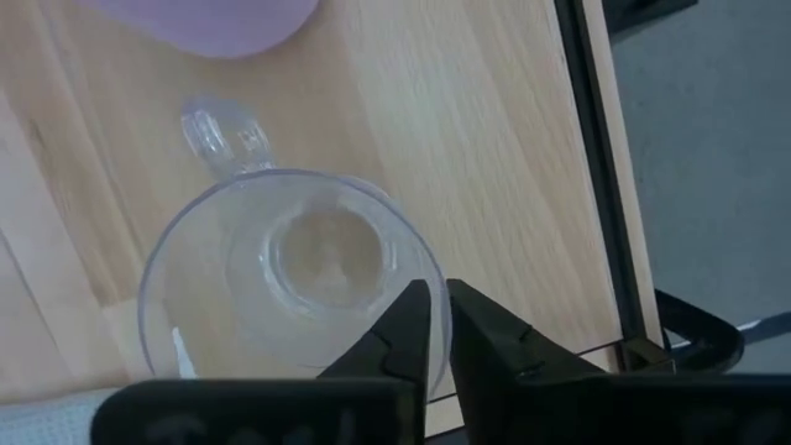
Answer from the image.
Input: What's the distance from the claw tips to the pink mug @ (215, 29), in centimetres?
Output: approx. 28.5 cm
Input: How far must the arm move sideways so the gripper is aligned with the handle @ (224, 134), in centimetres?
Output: 14.3 cm left
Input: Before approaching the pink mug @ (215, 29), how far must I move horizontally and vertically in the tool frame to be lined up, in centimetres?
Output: 14.5 cm left / 8.8 cm up
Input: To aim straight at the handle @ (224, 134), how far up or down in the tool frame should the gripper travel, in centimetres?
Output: 1.3 cm up
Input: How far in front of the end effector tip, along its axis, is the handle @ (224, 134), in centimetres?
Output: approx. 21.3 cm
